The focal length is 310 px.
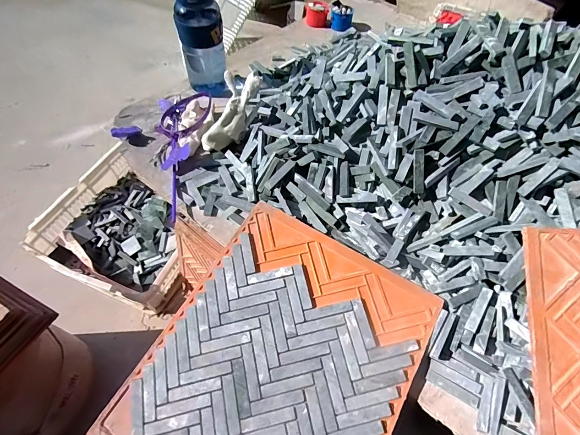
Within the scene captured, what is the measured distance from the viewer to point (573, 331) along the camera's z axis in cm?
35.2

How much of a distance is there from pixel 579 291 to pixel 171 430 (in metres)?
0.50

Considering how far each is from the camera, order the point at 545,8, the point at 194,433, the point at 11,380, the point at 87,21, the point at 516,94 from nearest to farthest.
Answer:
the point at 194,433 < the point at 516,94 < the point at 11,380 < the point at 545,8 < the point at 87,21

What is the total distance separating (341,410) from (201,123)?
1.677 ft

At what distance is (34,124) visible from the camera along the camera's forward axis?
3.459 feet

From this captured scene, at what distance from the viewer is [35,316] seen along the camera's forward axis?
19.60 inches

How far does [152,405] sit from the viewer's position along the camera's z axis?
379 mm

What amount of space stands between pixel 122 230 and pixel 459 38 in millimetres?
919

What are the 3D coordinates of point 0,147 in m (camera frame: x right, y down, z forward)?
(-0.892, -0.217, 0.968)

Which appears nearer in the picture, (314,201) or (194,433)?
(194,433)

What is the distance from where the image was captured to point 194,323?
419mm

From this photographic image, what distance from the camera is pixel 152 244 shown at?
0.93 meters

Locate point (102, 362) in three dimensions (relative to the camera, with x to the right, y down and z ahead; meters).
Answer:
(-0.479, 0.370, 0.801)

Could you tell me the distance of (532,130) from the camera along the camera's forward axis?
409mm

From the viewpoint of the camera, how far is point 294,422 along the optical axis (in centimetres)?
36.5

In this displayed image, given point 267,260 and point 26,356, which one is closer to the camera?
point 267,260

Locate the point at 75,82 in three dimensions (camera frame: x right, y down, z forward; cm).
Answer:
(-77.7, -49.0, 113.5)

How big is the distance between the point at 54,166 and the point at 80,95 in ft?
1.02

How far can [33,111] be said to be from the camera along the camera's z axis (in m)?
1.04

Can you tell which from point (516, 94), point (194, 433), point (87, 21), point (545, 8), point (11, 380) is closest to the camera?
point (194, 433)

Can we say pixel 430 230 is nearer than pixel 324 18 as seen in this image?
Yes

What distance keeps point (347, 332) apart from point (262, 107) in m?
0.44

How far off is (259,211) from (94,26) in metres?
1.14
